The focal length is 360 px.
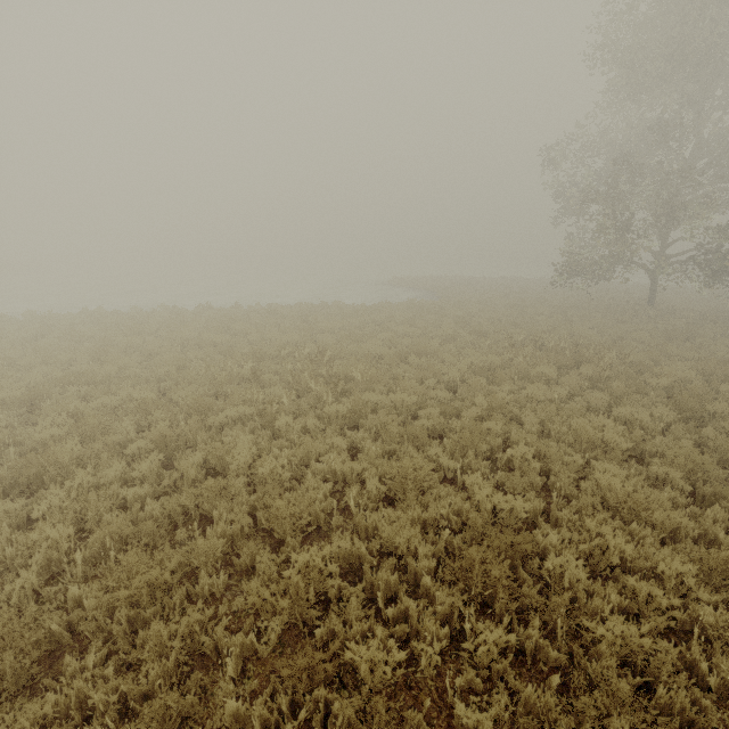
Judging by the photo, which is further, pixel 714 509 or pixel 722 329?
pixel 722 329

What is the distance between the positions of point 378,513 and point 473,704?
7.84ft

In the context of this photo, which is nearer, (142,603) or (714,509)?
(142,603)

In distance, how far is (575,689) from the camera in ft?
12.0

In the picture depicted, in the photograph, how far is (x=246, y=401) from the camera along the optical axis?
891cm

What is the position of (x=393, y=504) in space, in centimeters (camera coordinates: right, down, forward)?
(49, 236, 617)

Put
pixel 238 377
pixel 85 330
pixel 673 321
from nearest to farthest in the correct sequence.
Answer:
pixel 238 377
pixel 85 330
pixel 673 321

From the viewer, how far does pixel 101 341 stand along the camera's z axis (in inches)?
539

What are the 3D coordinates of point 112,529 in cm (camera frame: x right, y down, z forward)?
(-340, 222, 491)

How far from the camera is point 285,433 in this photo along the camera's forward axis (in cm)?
780

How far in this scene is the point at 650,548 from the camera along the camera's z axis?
15.8ft

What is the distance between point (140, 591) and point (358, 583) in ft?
8.05

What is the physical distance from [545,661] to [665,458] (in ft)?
15.8

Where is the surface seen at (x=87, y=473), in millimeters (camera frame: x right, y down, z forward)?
(-4506, 1767, 5922)

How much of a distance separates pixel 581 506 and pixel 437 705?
3.74 metres

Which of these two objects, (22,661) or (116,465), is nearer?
(22,661)

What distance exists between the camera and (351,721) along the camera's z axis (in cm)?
322

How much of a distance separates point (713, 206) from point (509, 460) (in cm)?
2030

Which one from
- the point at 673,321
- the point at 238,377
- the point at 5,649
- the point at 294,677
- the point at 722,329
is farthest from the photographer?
the point at 673,321

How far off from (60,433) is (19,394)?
9.10ft

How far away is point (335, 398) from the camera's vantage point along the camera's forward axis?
31.6 feet
